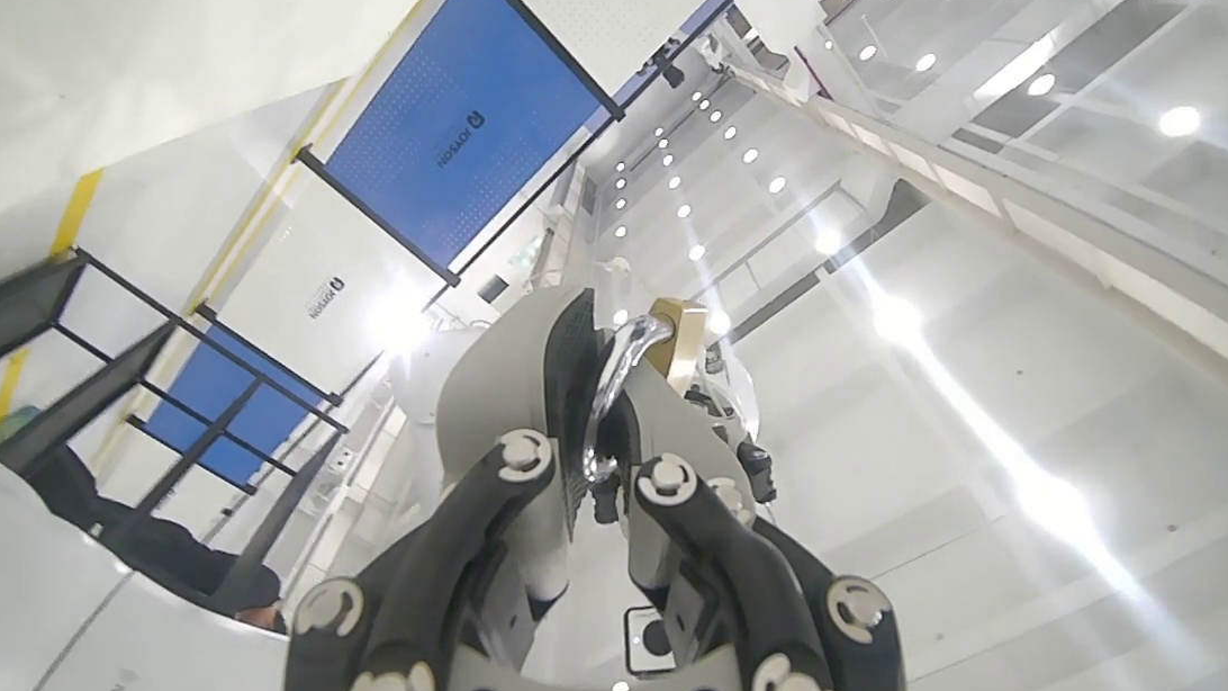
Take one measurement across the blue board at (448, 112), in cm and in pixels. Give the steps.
Actual size ≈ 97.9 cm
Endpoints: (397, 67), (526, 180)
Size in the image = √((526 − 397)² + (180 − 67)²) = 171 px
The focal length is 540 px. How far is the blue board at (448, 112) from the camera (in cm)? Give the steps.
Depth = focal length × actual size / size in the image = 540 × 97.9 / 171 = 309.2 cm
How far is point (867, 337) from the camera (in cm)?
845.7
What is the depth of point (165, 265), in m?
3.041
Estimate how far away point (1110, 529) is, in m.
5.909
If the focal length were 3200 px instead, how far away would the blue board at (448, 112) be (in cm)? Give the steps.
Depth = focal length × actual size / size in the image = 3200 × 97.9 / 171 = 1832.0 cm
